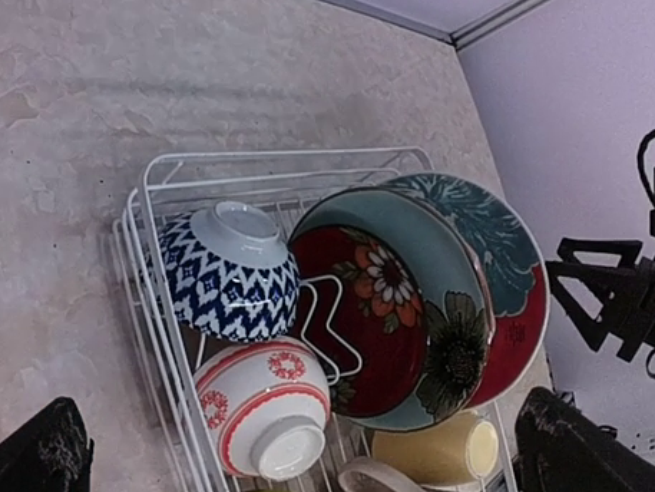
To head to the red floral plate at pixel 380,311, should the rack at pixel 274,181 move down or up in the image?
Down.

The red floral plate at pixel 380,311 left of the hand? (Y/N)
N.

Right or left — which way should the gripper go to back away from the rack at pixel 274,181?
Right.

